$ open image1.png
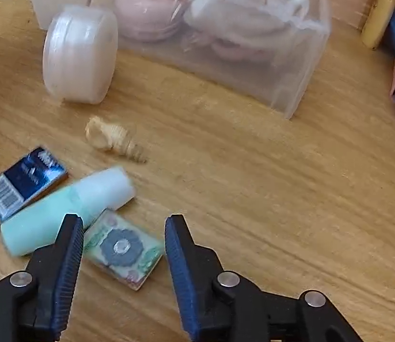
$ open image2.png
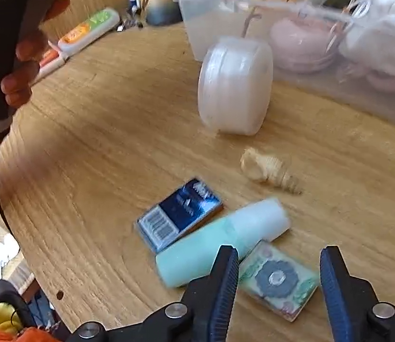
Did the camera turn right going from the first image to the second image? no
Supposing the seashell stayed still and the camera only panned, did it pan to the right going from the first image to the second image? no
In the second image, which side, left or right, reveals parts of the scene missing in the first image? left
